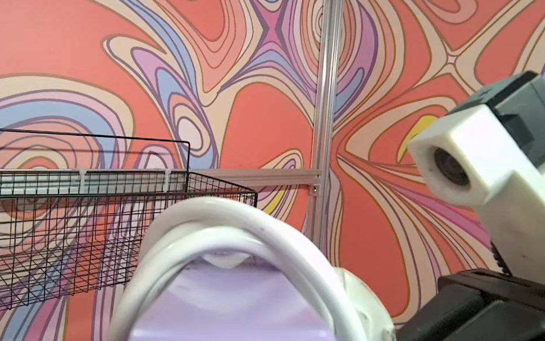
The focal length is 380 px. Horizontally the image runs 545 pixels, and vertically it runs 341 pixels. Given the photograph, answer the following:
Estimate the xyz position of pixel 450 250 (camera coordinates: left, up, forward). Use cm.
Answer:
(-33.0, -14.1, 77.1)

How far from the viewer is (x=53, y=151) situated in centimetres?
48.6

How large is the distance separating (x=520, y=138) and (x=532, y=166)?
0.011m

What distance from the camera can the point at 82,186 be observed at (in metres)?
0.470

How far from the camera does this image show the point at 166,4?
60.8cm

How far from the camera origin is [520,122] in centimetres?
16.2

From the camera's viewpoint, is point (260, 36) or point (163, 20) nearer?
point (163, 20)

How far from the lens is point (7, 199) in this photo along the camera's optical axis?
1.443 ft

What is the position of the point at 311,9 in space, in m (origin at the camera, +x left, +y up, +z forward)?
(-0.085, 0.350, 0.900)

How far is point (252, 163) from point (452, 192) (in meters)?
0.624

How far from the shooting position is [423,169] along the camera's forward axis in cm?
18.5

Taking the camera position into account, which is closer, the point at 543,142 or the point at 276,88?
the point at 543,142

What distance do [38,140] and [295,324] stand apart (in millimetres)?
511

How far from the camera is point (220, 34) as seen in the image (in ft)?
2.297

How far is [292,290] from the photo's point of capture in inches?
3.44

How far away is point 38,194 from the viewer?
0.427 metres

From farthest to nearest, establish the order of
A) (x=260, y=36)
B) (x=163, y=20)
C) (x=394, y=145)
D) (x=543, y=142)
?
(x=394, y=145), (x=260, y=36), (x=163, y=20), (x=543, y=142)

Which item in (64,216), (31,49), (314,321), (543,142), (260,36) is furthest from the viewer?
(260,36)

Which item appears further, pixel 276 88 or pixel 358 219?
pixel 358 219

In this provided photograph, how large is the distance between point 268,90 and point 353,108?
21.4 cm

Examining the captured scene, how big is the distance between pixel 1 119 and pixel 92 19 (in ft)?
0.596

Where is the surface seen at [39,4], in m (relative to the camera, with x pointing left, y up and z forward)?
(0.302, 0.201, 0.458)

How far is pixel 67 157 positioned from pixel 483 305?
1.638 feet
